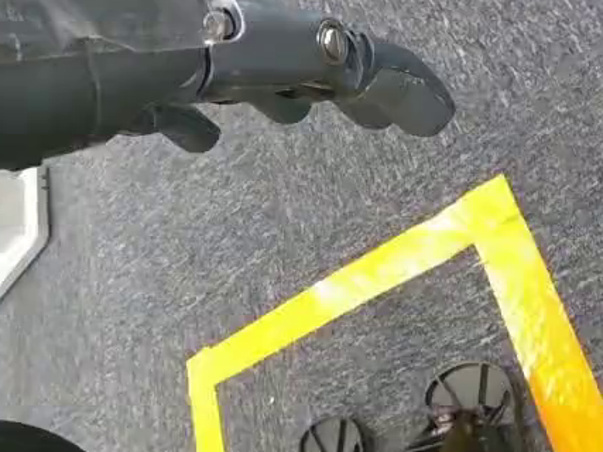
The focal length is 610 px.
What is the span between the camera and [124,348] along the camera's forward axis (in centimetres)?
102.1

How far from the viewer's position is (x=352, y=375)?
680mm

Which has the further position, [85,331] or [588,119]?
[85,331]

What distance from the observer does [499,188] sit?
60.8 centimetres

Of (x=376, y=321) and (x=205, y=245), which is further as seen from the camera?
(x=205, y=245)

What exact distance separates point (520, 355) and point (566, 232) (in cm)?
12.0

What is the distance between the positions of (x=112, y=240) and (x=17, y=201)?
1.316ft

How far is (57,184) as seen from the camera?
1.36 metres

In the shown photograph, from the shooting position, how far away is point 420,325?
63.4 centimetres

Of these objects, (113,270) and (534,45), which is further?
(113,270)

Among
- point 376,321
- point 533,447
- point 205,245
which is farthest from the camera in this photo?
point 205,245

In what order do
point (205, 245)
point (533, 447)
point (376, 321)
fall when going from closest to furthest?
1. point (533, 447)
2. point (376, 321)
3. point (205, 245)

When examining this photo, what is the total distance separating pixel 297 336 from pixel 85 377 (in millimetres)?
540

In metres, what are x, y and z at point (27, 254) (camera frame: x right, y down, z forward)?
(-0.614, 0.066, 1.346)

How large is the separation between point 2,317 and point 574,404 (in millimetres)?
1332

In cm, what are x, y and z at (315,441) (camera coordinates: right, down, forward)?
(1.6, 24.7, 67.7)

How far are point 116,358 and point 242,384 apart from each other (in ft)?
1.10

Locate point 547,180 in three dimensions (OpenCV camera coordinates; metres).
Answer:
(0.231, -0.042, 0.574)

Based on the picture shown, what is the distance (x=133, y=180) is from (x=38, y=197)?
37.6 cm

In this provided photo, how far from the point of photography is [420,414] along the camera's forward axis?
1.997 ft

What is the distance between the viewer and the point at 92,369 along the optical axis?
1.08 metres

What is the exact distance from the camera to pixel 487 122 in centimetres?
63.4

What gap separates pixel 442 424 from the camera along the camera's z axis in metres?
0.51
